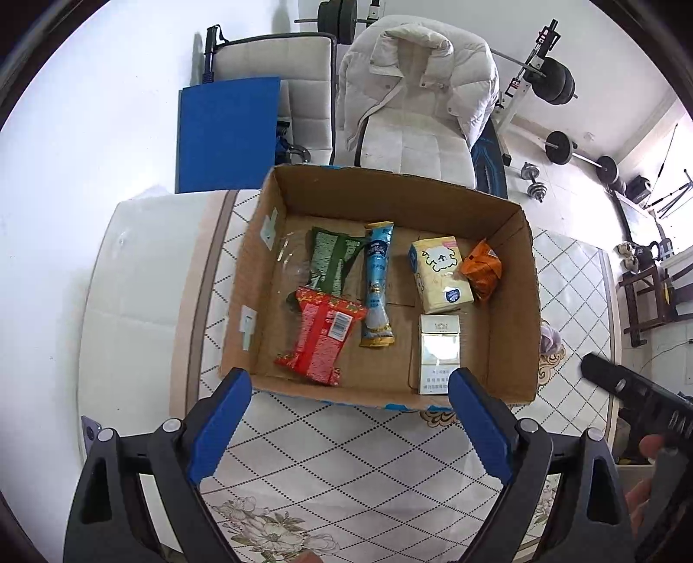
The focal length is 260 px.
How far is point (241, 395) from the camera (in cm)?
10.1
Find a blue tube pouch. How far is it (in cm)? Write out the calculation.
Pixel: (379, 281)
Endpoints: (377, 222), (377, 347)
Size in pixels = 347 - 222 = 125 px
True size ~ 18.0 cm
Distance from the camera = focal length * true size / size in pixels = 260 * 18.0 / 125 = 37.4 cm
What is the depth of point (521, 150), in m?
1.498
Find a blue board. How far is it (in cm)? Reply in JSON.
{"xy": [228, 134], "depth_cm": 59.4}
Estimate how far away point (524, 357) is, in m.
0.265
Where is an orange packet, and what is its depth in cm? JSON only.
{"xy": [482, 268], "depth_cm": 30.7}
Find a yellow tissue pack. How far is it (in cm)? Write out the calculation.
Pixel: (439, 275)
Endpoints: (430, 238), (450, 311)
Size in pixels = sqrt((450 - 430)**2 + (311 - 238)**2) = 76 px
True size ~ 9.9 cm
Distance from the camera = focal length * true size / size in pixels = 260 * 9.9 / 76 = 33.9 cm
